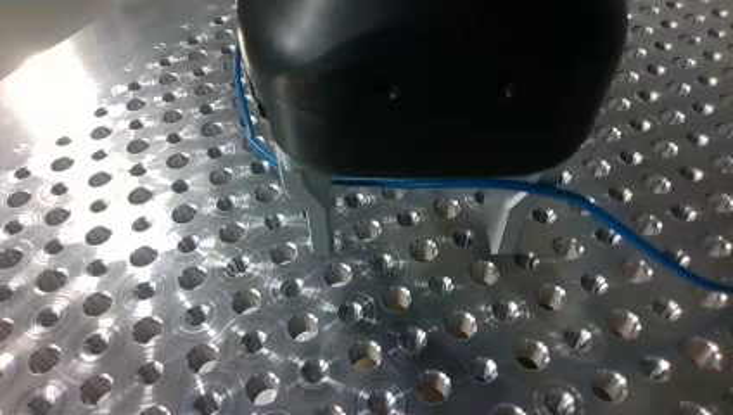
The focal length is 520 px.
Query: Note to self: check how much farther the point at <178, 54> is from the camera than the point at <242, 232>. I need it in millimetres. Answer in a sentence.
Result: The point at <178, 54> is farther from the camera than the point at <242, 232> by 72 mm.
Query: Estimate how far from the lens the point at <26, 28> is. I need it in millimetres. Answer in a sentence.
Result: Seen from the camera, the point at <26, 28> lies at a depth of 271 mm.
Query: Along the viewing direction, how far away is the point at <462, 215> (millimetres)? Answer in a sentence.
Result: The photo places the point at <462, 215> at a depth of 175 mm.
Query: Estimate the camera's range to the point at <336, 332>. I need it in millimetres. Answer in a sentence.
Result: The distance from the camera to the point at <336, 332> is 149 mm.
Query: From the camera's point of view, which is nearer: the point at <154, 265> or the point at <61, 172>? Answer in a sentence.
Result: Between the point at <154, 265> and the point at <61, 172>, the one that comes first in depth is the point at <154, 265>.
